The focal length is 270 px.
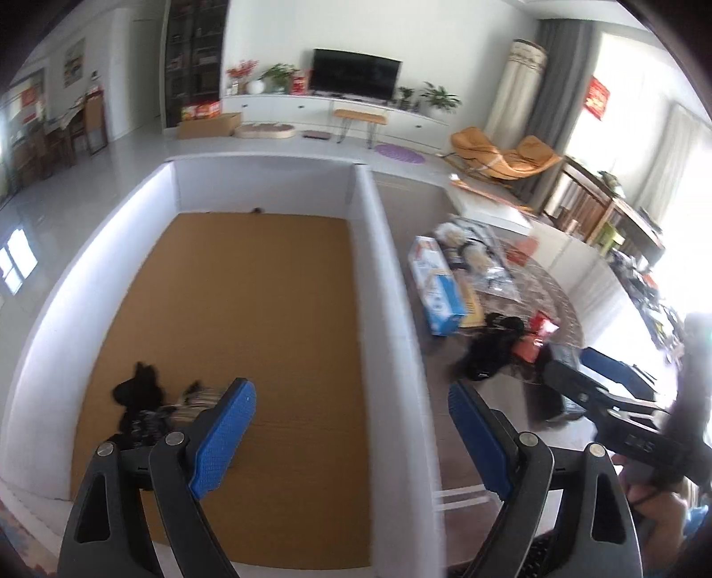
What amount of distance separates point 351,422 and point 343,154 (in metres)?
2.27

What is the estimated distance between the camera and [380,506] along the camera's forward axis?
0.17m

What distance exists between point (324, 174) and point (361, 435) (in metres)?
0.33

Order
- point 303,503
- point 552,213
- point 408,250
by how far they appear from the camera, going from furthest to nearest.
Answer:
point 552,213
point 408,250
point 303,503

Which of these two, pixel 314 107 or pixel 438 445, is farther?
pixel 314 107

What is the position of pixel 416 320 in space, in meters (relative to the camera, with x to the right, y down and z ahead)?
(0.080, 0.014, 0.319)

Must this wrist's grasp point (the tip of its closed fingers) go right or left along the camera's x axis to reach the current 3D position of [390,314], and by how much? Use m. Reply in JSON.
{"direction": "right", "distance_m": 0.028}

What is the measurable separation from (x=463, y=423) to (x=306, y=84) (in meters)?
3.04

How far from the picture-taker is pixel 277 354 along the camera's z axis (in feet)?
0.85

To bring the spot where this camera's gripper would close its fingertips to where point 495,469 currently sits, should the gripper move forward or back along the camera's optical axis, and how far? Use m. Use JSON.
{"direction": "back", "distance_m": 0.068}

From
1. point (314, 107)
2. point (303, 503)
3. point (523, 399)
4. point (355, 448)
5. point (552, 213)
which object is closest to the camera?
point (303, 503)

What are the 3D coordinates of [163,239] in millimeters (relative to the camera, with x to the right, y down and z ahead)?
(-275, -103, 332)

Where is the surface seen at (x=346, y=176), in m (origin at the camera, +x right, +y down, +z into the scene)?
(-0.003, -0.187, 0.357)

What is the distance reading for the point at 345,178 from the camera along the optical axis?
35.8cm

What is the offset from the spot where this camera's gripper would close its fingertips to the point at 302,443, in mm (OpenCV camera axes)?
(-38, 79, 79)

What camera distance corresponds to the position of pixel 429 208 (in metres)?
0.51

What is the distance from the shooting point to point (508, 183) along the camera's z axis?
220.4 centimetres

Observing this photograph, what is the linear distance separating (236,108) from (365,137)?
1.40m

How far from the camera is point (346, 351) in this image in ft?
0.90

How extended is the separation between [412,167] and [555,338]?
2.10 metres

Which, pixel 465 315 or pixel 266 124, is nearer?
pixel 465 315

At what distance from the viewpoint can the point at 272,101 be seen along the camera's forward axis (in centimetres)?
209.0

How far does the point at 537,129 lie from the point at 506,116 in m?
0.34

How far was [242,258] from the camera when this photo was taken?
1.094ft

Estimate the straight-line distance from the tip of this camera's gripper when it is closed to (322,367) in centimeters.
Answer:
13.3

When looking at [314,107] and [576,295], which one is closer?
[576,295]

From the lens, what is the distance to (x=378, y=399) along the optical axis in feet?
0.68
